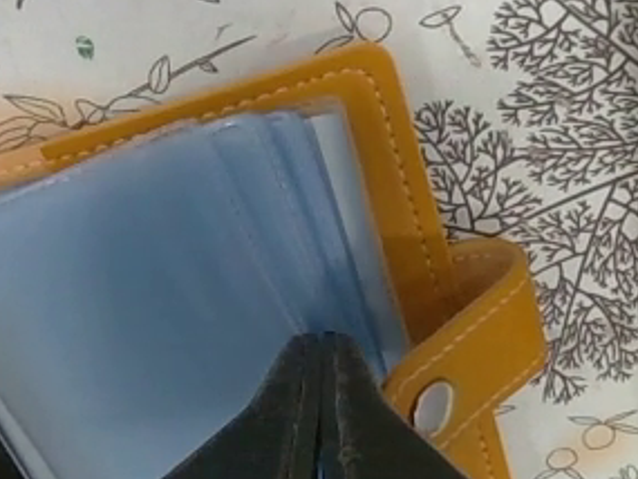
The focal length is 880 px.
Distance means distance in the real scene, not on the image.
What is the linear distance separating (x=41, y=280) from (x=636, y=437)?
0.121 metres

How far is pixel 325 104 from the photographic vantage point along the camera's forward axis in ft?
0.461

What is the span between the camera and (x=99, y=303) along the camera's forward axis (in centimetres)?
15.2

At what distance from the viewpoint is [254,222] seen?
0.147 metres

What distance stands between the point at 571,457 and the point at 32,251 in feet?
0.376

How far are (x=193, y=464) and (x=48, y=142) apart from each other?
0.075 metres

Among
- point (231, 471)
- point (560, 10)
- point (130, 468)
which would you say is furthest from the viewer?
point (130, 468)

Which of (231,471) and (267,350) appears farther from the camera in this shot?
(267,350)

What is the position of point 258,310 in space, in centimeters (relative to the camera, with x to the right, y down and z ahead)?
(-1.0, 1.2, 15.3)

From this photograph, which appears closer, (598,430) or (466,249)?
(466,249)

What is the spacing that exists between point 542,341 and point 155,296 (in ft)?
0.222

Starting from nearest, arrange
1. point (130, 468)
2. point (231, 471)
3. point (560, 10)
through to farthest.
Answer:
point (231, 471)
point (560, 10)
point (130, 468)

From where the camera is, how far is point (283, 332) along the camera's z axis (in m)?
0.155

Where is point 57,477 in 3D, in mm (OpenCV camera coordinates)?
(-50, 45, 167)

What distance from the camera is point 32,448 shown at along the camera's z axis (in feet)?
0.540

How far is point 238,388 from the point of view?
0.158m

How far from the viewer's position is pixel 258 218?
0.147 metres

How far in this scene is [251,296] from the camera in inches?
5.98

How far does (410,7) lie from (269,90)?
0.026m

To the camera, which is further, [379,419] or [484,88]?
[484,88]

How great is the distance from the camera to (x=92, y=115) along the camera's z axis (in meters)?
0.146

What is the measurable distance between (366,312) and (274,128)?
0.118 ft

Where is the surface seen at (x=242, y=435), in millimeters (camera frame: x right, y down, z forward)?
(-9, 22, 100)
